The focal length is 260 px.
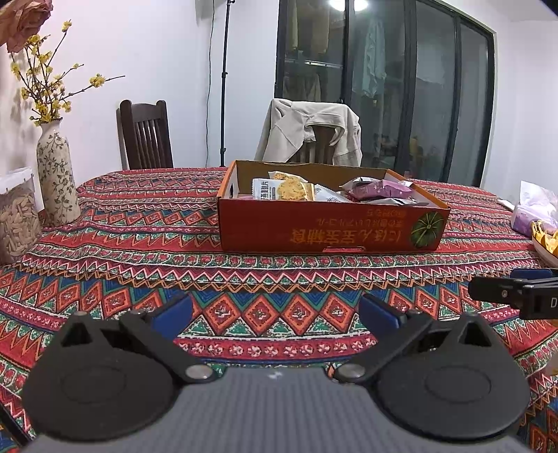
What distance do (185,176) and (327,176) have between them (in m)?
0.351

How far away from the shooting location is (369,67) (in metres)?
2.044

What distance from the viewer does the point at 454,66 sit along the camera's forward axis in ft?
5.433

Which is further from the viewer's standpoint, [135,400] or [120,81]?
[120,81]

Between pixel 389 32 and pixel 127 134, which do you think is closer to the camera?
pixel 127 134

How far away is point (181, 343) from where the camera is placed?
185mm

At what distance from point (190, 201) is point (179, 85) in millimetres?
1094

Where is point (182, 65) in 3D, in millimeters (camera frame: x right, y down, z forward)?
(-525, -928, 1169)

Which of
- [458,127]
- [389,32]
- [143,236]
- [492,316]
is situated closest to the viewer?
[492,316]

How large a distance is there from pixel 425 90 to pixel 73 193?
2.560 meters

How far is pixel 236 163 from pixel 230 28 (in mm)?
1609

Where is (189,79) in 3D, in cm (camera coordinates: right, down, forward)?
(-52.2, -91.4, 130.7)

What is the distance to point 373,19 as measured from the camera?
160.0 centimetres

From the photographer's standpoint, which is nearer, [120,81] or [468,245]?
[468,245]

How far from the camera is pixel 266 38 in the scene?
152.7 centimetres

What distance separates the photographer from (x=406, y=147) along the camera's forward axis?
2005 millimetres

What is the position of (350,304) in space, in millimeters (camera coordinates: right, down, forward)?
(73, 71, 241)

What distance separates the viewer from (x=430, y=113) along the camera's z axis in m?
1.911

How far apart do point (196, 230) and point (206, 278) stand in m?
0.114

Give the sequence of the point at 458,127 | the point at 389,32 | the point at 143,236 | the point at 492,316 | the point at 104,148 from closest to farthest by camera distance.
the point at 492,316 < the point at 143,236 < the point at 104,148 < the point at 389,32 < the point at 458,127

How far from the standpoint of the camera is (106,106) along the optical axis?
1.983 feet

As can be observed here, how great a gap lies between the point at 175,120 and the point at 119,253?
115.6 centimetres

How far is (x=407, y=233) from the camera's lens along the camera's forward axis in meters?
0.322
